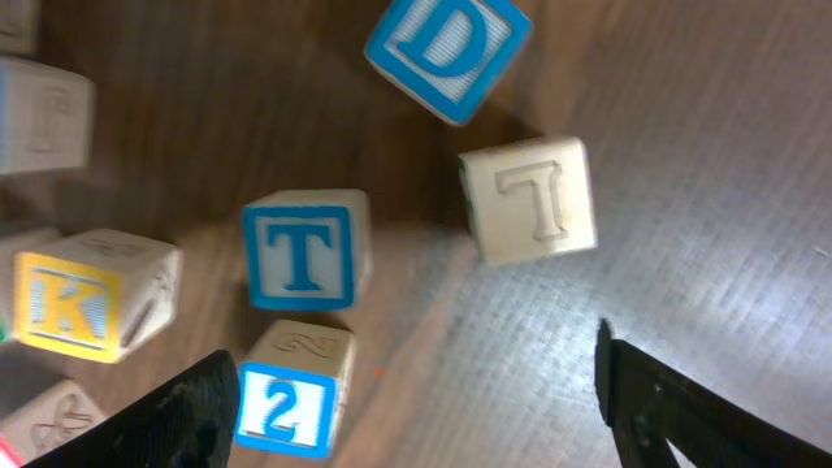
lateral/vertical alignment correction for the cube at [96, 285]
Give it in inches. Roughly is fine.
4 inches to the left; 0 inches up
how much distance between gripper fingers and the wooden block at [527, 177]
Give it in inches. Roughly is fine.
~2 inches
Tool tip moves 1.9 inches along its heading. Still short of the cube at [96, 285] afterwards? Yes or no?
no
